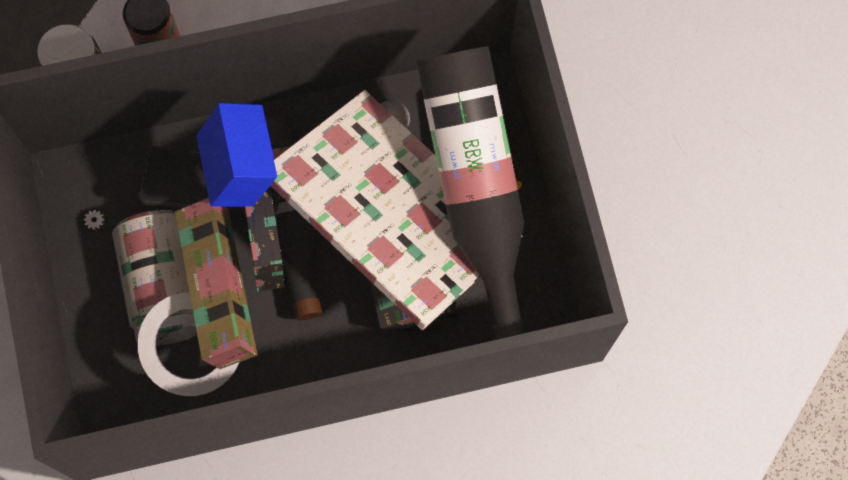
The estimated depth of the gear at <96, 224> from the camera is 1.83 m.
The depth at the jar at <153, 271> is 1.74 m.
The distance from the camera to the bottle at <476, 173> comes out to 1.62 m.
